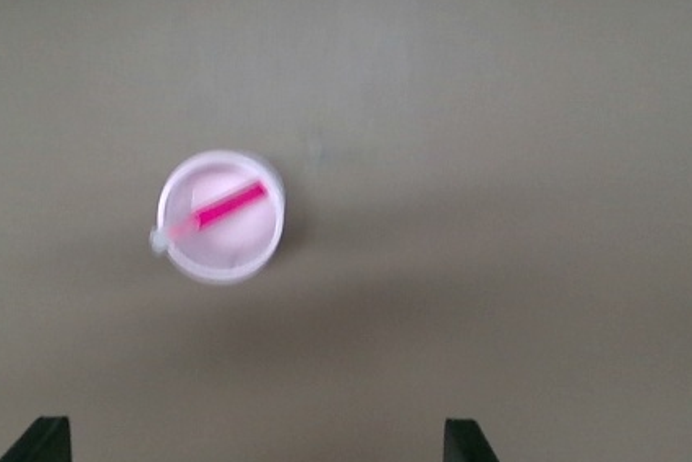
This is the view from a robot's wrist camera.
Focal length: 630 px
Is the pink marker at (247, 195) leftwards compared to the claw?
Yes
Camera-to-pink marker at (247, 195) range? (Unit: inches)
Approximately 20.2 inches
